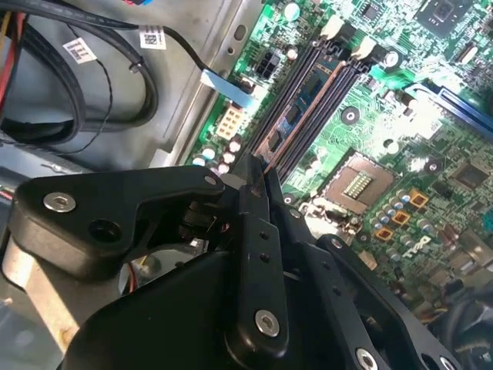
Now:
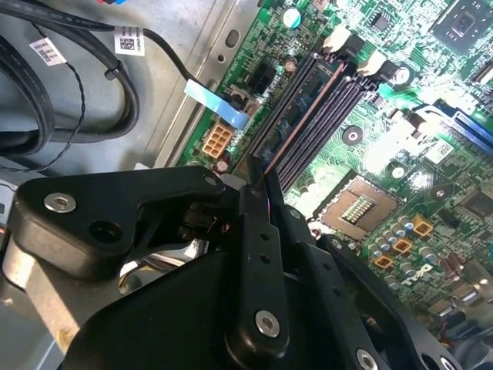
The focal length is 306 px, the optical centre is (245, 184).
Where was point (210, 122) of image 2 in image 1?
[223, 108]
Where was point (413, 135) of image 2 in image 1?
[405, 113]
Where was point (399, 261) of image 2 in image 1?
[399, 234]
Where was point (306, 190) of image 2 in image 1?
[310, 167]
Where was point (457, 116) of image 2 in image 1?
[442, 93]
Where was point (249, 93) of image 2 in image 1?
[257, 80]
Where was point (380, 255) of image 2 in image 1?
[380, 227]
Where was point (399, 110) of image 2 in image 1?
[391, 90]
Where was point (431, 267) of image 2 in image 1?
[430, 238]
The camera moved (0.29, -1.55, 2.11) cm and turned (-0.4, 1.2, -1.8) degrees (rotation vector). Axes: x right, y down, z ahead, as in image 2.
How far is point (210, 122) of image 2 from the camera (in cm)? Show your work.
Same point in image 1: (223, 108)
Lens distortion: small
Corrected for the turn = (223, 108) rotated by (0.4, -1.2, 1.8) degrees = (219, 105)
Parallax in y = 105 - 122 = -17 px
Pixels from centre = 105 - 184 = -79 px
Depth = (focal length * move down - pixels from centre * move ahead) / parallax = (306 * (-1.55) - (-79) * 2.11) / (-17) = (-474.3 - (-166.69)) / (-17) = -307.61 / (-17) = 18.1 cm
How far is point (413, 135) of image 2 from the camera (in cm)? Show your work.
Same point in image 1: (405, 113)
Lens distortion: small
Corrected for the turn = (405, 113) rotated by (0.4, -1.2, 1.8) degrees = (399, 116)
Parallax in y = 116 - 135 = -19 px
Pixels from centre = 116 - 184 = -68 px
Depth = (focal length * move down - pixels from centre * move ahead) / parallax = (306 * (-1.55) - (-68) * 2.11) / (-19) = (-474.3 - (-143.48)) / (-19) = -330.82 / (-19) = 17.4 cm
